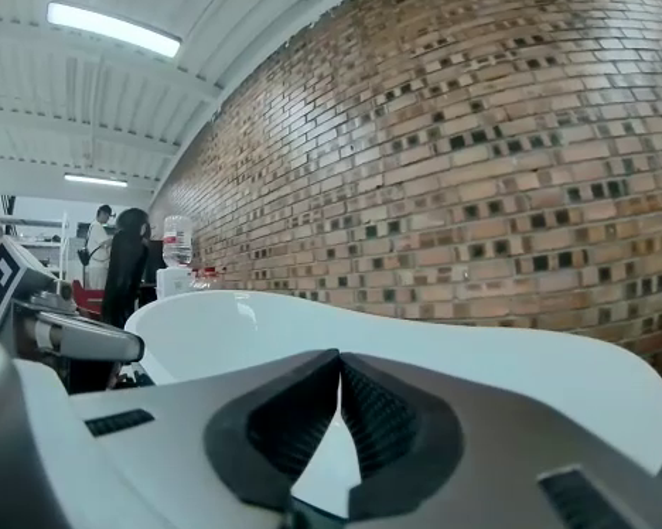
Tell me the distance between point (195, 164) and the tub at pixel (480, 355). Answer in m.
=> approx 2.808m
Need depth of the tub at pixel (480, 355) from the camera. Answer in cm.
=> Maybe 49.9cm.
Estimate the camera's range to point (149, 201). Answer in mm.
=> I'd say 4111mm.
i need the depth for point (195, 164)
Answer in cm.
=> I'd say 201.6cm.
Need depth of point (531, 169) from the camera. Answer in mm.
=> The camera is 441mm from point (531, 169).
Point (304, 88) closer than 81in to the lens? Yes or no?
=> Yes.
